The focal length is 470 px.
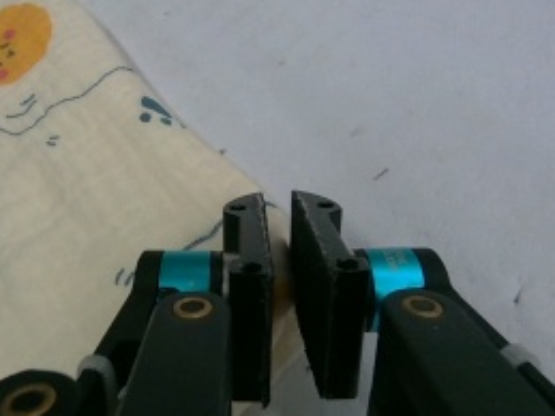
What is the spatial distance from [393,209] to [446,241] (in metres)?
0.014

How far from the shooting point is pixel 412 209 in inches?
4.69

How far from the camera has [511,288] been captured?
0.355 ft

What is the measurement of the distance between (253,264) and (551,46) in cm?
11.2

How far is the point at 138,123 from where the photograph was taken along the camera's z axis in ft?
0.461

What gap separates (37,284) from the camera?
12.2 centimetres

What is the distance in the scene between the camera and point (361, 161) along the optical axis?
0.127 metres

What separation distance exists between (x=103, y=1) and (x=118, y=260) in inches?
4.24

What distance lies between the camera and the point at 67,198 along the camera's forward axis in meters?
0.132

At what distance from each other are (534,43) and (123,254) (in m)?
0.127

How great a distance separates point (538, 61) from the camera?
13.4cm

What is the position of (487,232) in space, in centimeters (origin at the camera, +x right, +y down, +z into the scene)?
(4.9, 0.6, 11.4)

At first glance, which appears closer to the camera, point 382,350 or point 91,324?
point 382,350

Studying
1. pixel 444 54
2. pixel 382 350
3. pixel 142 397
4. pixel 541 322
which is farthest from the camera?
pixel 444 54

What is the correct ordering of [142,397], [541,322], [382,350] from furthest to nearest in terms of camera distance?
[541,322], [382,350], [142,397]

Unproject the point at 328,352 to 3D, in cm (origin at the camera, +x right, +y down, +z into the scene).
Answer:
(0.8, 2.4, 7.7)

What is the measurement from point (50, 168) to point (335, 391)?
0.108 metres

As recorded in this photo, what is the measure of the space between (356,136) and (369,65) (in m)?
0.025

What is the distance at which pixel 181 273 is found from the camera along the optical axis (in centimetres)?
8.0

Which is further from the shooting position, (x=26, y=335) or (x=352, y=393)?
(x=26, y=335)

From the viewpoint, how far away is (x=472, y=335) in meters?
0.064

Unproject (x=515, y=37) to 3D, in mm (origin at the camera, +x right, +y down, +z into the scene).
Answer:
(66, -48, 139)

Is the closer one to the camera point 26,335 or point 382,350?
point 382,350
